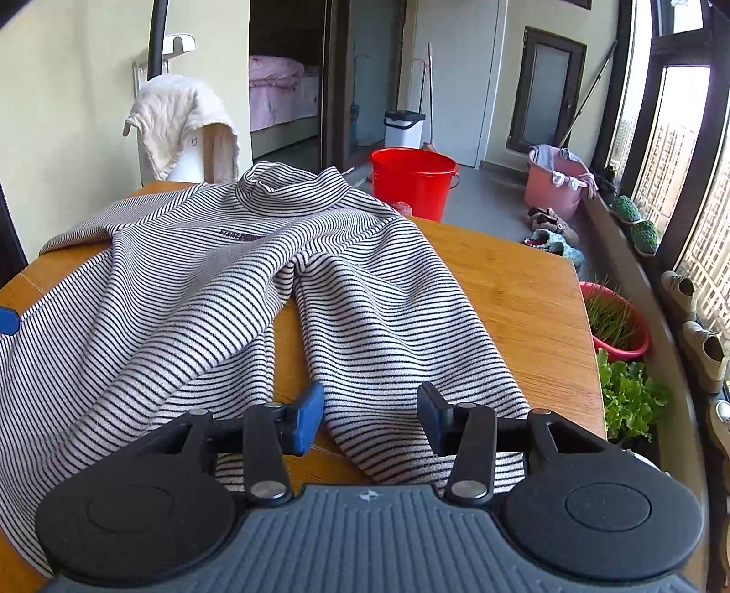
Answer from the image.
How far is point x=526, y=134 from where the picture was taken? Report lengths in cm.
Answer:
It's about 198.7 centimetres away.
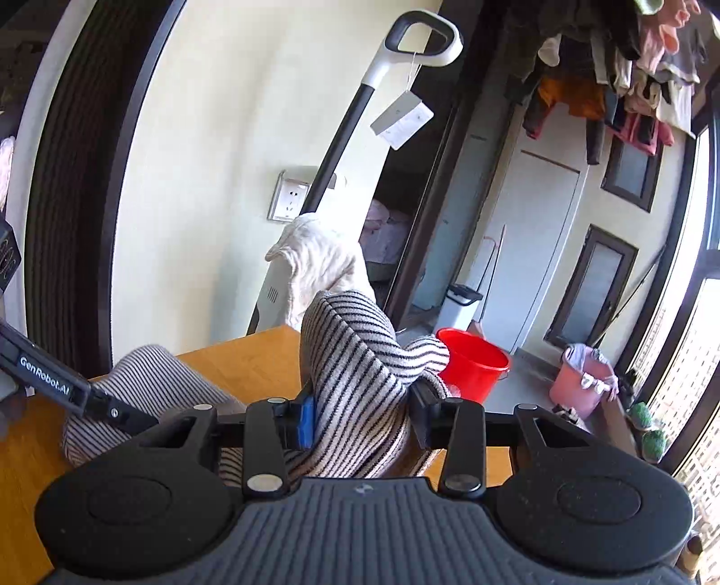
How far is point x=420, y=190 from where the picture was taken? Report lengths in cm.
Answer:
It's about 183.2 centimetres away.
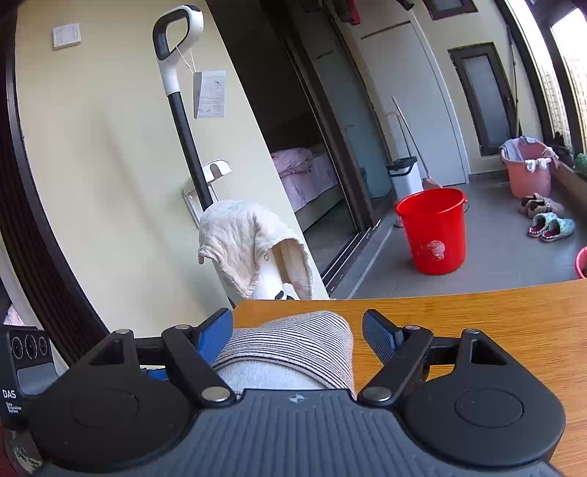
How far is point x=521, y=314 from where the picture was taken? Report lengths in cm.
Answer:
It's about 20.8 centimetres away.
